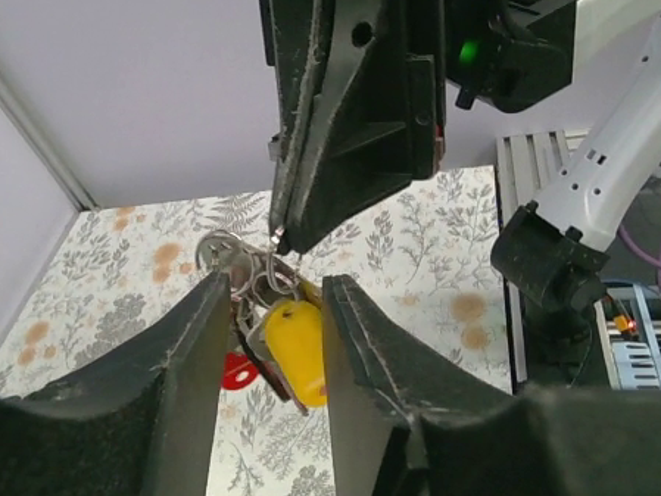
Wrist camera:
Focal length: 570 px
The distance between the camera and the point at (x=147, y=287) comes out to 81.9 cm.
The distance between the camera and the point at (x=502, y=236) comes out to 53.7 cm.
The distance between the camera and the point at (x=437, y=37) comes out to 22.9 cm.
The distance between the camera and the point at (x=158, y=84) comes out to 84.0 cm.
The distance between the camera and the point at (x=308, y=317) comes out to 20.1 cm.
